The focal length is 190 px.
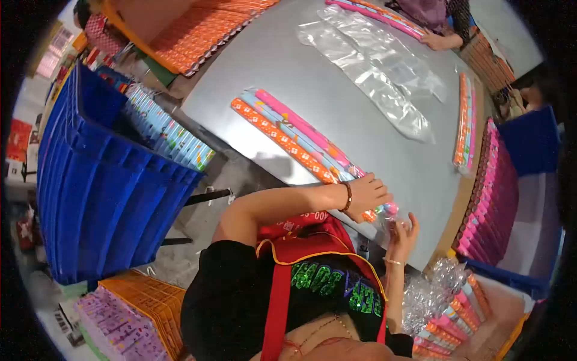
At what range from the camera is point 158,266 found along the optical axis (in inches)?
39.80

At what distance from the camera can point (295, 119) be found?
16.95 inches

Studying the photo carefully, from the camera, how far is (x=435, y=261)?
15.57 inches

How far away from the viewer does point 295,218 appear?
522 mm

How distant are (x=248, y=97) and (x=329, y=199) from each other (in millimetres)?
338

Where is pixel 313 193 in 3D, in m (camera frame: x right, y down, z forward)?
(0.047, 0.020, 0.350)

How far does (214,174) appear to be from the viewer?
1.058 meters

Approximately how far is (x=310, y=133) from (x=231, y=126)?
1141 mm

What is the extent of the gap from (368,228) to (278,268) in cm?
26.9

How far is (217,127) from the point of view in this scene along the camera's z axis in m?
1.525

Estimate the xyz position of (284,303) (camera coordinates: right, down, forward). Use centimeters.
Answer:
(-0.6, 14.5, 19.0)

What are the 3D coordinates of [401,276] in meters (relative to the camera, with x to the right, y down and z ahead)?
(0.249, 0.206, 0.315)

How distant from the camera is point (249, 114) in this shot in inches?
17.58

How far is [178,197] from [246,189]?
1.817 ft

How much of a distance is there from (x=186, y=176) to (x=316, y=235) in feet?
1.300

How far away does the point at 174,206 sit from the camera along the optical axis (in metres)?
0.481

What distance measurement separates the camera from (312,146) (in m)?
0.418
